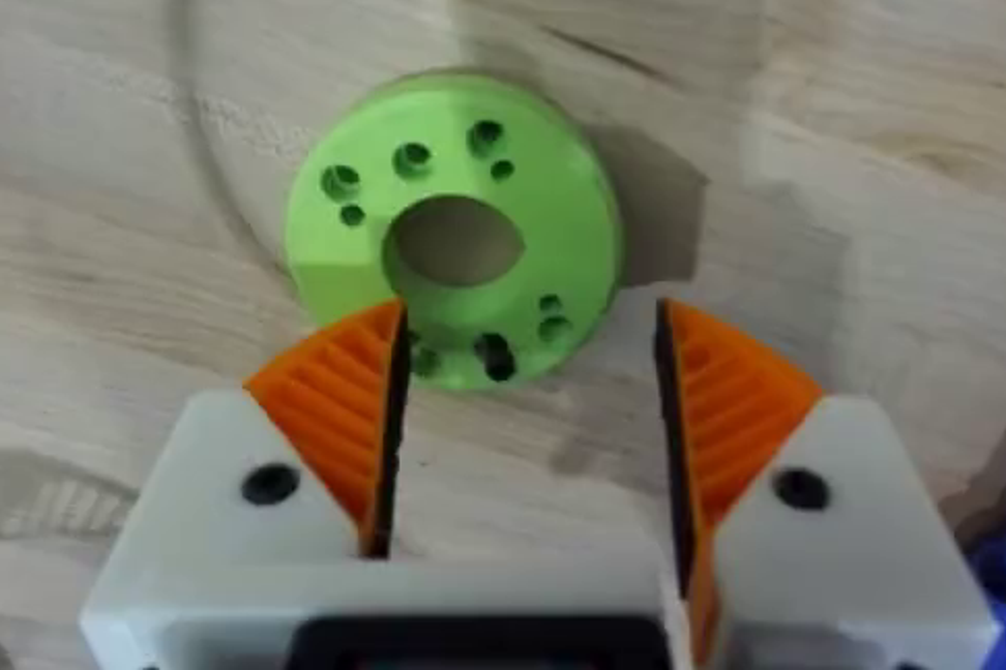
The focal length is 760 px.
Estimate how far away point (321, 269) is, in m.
0.200
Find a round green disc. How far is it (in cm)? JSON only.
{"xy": [454, 135], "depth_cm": 18.0}
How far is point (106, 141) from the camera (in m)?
0.204
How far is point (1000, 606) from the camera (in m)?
0.243
